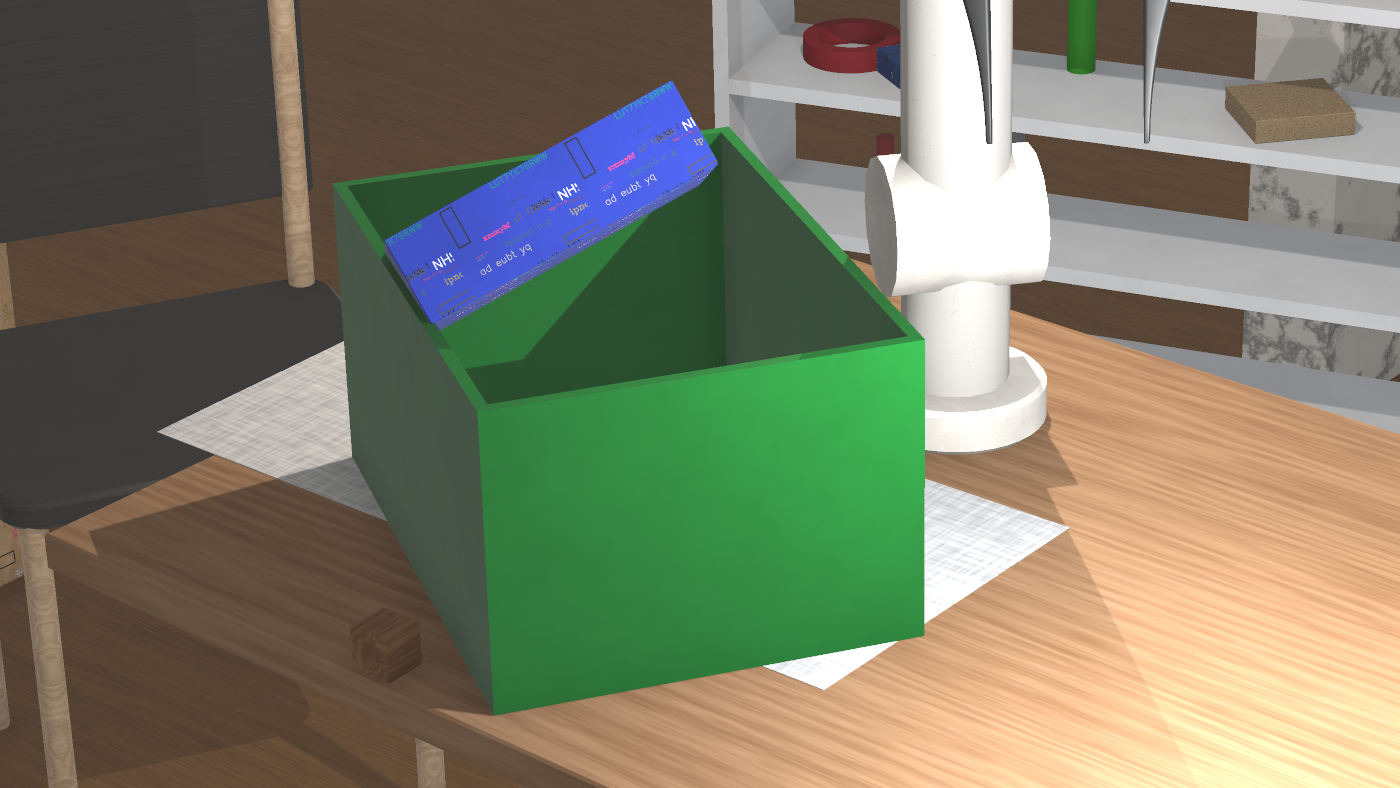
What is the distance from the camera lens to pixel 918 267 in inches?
105.67

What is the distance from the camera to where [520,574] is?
237.8 centimetres

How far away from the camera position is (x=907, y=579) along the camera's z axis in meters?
2.474

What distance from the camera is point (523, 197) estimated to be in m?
2.449

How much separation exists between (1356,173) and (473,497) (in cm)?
157.7

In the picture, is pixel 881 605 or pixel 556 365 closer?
pixel 881 605

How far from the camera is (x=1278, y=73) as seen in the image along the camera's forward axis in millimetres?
4514

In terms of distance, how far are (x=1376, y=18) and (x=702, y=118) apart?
83.78 inches

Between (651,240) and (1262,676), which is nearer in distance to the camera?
(1262,676)

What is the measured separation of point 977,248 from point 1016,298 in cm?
235.2

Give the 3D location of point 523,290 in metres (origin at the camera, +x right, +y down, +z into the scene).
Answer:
(-0.130, -0.076, 2.738)

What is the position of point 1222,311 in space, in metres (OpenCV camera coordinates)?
(0.700, -0.111, 4.971)

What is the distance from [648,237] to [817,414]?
39.3cm

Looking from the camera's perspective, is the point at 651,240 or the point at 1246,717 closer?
the point at 1246,717

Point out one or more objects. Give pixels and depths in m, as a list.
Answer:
- box (551,206): 2.450 m

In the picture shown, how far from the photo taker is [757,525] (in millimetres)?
2420

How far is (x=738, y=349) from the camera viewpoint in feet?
9.122

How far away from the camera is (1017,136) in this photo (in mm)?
3928
